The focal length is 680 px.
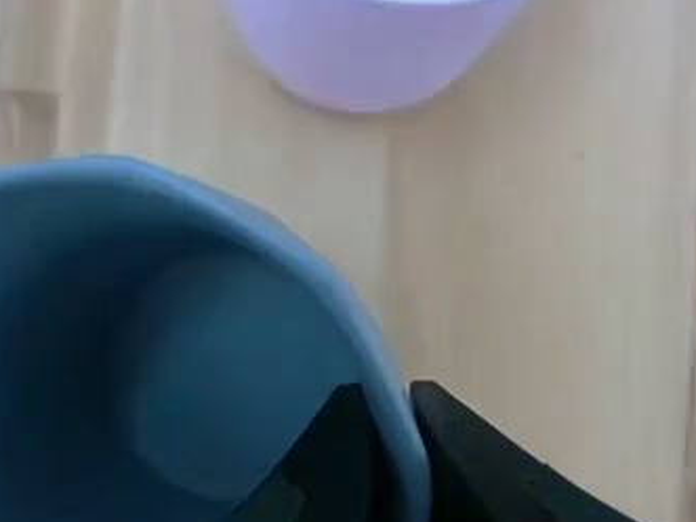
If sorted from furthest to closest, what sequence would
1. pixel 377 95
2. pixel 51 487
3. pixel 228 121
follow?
pixel 228 121
pixel 377 95
pixel 51 487

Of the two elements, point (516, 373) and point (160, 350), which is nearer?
point (160, 350)

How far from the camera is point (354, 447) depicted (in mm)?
80

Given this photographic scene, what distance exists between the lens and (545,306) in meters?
0.224

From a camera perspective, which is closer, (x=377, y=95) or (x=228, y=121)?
(x=377, y=95)

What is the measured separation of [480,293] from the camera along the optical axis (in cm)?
22.1

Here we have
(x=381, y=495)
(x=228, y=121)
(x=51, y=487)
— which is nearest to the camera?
(x=381, y=495)

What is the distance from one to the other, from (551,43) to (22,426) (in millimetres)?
197

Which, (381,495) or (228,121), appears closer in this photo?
(381,495)

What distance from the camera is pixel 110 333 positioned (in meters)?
0.146

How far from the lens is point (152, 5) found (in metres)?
0.216

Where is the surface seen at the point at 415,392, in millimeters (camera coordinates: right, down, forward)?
(10, 20, 103)

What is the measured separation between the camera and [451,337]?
0.718 feet

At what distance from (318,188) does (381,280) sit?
0.035m

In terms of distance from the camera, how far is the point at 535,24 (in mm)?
232

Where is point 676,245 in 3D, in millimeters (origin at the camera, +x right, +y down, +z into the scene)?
(110, -5, 232)

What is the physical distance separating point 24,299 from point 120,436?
0.139 ft

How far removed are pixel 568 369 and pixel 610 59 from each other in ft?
0.343

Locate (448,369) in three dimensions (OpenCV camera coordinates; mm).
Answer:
(32, 35, 218)

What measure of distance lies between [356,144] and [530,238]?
0.065 metres

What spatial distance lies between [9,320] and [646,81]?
0.692 ft

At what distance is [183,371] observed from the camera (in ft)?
0.488

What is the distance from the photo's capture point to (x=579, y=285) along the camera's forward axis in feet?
0.743
